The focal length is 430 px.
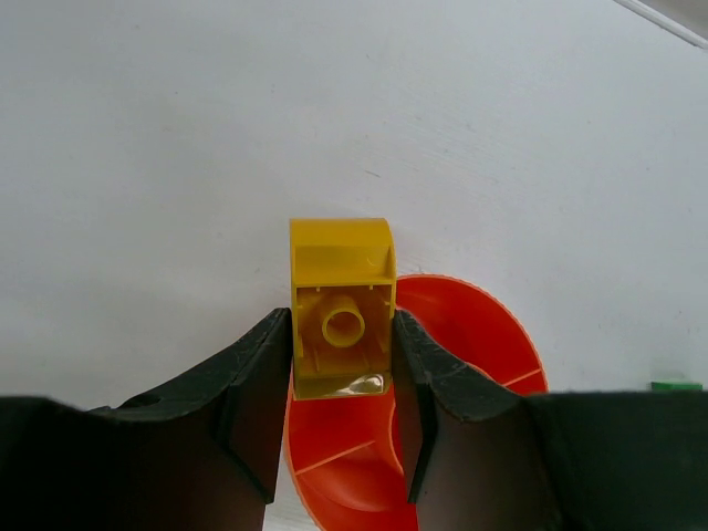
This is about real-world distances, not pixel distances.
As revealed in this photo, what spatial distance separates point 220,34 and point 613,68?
0.365m

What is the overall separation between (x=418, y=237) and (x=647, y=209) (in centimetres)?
23.8

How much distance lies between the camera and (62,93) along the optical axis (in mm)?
281

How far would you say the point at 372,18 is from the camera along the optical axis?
351 mm

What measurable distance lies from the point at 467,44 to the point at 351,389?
1.133 ft

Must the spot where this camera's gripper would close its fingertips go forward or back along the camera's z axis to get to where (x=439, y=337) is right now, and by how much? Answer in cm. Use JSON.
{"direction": "forward", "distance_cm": 14.3}

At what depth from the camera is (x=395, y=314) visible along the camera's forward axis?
0.447ft

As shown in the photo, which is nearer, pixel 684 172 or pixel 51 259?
pixel 51 259

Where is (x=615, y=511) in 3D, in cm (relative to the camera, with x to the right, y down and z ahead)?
(1.7, 1.6, 2.9)

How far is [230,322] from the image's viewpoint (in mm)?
291

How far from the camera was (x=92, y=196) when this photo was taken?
0.912 ft

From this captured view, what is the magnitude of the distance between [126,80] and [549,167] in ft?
1.117

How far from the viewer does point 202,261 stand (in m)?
0.291

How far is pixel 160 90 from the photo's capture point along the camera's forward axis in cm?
29.9

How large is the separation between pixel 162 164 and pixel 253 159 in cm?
6.1

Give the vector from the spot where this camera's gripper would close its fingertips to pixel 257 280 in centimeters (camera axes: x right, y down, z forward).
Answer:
(-6.3, -1.0, 15.0)

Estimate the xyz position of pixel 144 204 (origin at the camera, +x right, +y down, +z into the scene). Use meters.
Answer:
(-0.141, -0.045, 0.286)

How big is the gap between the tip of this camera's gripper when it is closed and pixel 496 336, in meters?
0.143

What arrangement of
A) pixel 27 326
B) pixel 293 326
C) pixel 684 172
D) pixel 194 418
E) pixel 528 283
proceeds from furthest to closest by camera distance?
pixel 684 172 → pixel 528 283 → pixel 27 326 → pixel 293 326 → pixel 194 418

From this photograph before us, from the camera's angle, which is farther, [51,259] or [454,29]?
[454,29]

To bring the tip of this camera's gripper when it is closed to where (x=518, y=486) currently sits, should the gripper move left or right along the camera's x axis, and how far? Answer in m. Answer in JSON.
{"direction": "right", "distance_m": 0.022}

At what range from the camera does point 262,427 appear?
10.3 cm

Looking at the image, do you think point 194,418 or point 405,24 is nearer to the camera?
point 194,418

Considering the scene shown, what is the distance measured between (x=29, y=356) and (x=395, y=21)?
1.180ft

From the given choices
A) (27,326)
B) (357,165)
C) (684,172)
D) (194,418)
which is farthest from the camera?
(684,172)

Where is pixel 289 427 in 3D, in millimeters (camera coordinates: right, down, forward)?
(-34, 77, 214)

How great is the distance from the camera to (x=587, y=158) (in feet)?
1.287
